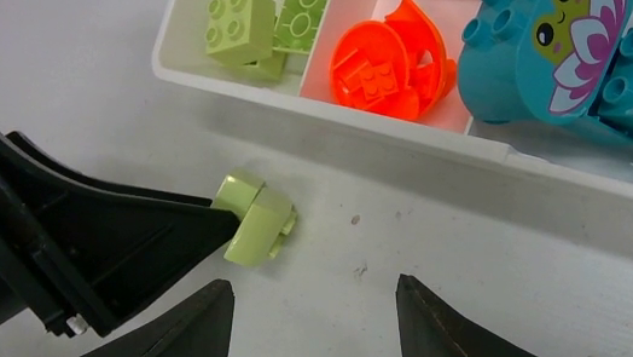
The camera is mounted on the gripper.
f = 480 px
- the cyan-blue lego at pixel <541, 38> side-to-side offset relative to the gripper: 2.8 inches to the right
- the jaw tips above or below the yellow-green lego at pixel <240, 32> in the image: below
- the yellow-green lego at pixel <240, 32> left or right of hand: left
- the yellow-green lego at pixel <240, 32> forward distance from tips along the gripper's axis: 5.9 inches
